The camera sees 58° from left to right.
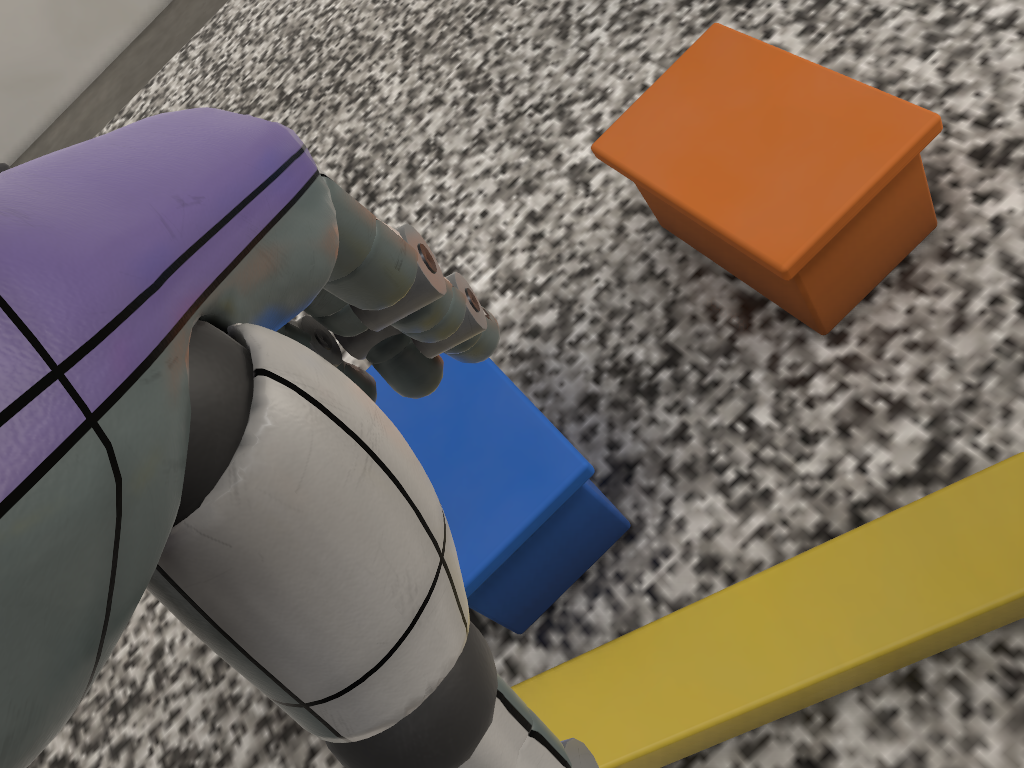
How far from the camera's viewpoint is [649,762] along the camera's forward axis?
0.961 feet

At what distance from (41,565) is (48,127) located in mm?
3369

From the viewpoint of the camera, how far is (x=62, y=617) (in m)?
0.066

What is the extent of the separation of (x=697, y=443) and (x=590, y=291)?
97mm

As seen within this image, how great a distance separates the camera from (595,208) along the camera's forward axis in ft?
1.443

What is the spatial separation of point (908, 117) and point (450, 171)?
0.265m

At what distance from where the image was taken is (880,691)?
28.1 centimetres

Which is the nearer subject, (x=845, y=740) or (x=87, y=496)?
(x=87, y=496)

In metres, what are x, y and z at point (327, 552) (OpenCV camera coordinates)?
(-0.018, 0.016, 0.091)

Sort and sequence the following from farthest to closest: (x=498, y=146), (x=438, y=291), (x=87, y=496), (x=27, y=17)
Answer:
(x=27, y=17) > (x=498, y=146) > (x=438, y=291) > (x=87, y=496)

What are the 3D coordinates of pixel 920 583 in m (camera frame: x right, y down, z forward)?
(0.118, 0.058, 0.268)

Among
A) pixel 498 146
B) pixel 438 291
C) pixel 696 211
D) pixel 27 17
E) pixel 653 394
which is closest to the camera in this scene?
pixel 438 291

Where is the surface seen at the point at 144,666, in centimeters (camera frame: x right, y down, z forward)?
(-17.6, 13.5, 44.4)

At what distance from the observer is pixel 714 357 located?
1.204 ft

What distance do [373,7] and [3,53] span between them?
2707 mm

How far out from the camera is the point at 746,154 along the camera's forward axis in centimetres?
33.1

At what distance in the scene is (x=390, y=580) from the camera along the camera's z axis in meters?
0.096

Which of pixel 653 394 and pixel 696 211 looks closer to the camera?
pixel 696 211

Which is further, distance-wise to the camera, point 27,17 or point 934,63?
point 27,17

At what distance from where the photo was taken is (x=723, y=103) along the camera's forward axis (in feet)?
1.144

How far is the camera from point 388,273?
0.164 metres

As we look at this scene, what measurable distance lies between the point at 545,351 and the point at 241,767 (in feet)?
0.715
